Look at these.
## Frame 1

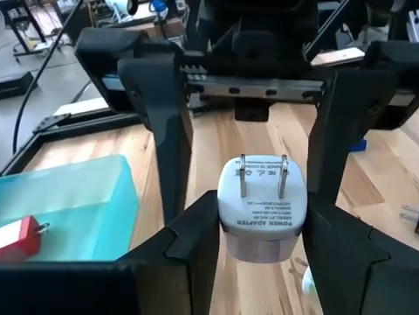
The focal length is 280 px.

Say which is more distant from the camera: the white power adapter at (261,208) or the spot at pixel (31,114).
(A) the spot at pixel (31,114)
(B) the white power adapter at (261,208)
A
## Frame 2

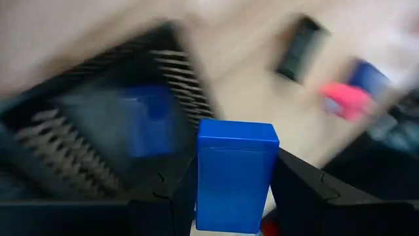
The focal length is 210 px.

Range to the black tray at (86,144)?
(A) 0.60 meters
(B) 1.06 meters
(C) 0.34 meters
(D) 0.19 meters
D
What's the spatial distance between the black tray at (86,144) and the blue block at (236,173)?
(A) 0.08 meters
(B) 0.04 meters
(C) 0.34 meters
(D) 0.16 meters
D
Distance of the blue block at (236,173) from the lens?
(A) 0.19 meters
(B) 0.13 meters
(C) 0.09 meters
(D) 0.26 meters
C
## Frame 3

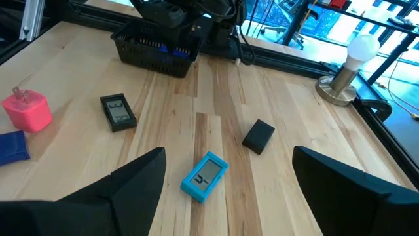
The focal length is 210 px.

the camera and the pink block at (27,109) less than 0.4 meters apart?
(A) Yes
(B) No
A
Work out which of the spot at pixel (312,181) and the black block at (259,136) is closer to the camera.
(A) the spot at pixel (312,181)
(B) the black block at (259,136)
A
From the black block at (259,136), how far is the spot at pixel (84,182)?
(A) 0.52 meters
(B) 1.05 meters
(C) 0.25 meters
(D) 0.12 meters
C
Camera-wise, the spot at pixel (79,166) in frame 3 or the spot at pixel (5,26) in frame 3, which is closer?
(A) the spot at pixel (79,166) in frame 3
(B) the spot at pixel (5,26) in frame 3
A
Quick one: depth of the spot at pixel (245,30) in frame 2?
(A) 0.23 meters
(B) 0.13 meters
A
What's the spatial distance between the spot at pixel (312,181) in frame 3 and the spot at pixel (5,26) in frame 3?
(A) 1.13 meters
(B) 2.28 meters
A
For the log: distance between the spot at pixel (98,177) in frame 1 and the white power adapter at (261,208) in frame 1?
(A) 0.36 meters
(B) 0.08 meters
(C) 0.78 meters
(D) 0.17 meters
A
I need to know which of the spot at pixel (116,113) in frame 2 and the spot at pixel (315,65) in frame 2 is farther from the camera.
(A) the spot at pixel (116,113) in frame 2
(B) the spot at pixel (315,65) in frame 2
B
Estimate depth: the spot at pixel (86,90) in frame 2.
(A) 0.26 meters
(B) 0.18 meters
B
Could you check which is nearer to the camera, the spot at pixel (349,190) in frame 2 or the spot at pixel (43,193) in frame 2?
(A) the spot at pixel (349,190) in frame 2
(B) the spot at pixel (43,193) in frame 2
A
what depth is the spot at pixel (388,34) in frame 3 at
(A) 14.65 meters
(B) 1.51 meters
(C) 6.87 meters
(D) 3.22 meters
D
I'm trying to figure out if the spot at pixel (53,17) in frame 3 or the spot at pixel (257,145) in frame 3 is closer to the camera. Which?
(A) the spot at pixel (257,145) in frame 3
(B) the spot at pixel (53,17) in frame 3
A
